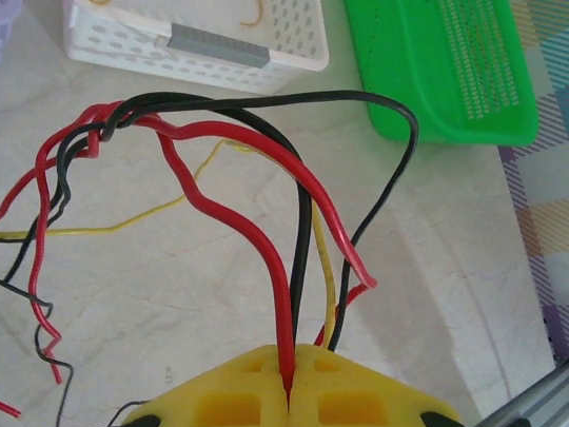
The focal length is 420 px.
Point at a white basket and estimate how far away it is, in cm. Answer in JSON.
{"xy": [187, 4], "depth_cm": 38.8}
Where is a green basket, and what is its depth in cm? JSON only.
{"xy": [436, 42], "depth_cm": 62.8}
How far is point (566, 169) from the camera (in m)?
0.675
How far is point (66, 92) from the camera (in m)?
0.312
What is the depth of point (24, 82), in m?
0.297
